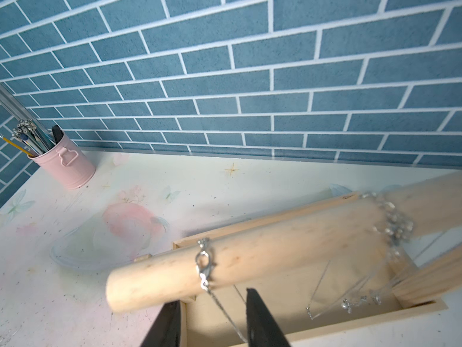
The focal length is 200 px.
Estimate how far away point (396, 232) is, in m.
0.073
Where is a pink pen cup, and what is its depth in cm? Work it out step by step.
Location: (64, 161)
Opposite edges: (52, 175), (79, 150)
Size in the image = sqrt((79 - 52)^2 + (175 - 150)^2) = 37 px
True size ≈ 9.0 cm
Distance from the camera = focal length * true size / size in the image = 200 * 9.0 / 37 = 48.6 cm
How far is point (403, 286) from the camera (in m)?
0.246
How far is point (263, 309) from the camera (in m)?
0.078
